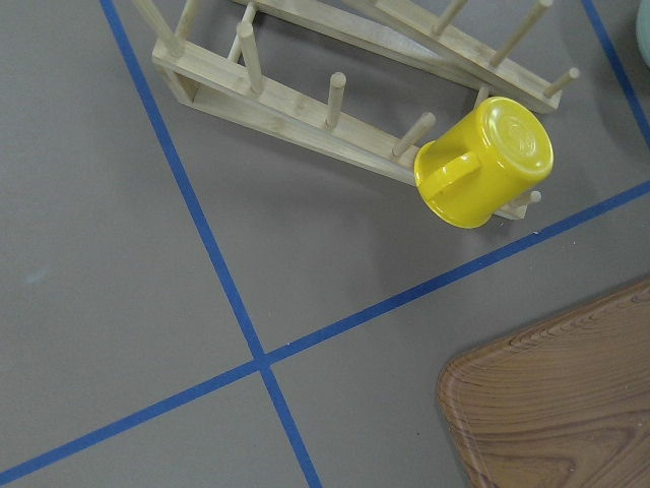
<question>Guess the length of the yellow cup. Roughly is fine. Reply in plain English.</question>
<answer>Somewhere around 0.09 m.</answer>
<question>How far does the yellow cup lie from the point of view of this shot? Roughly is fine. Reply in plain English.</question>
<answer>Depth: 0.30 m.</answer>
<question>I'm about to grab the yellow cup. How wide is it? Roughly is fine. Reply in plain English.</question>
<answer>About 0.06 m across.</answer>
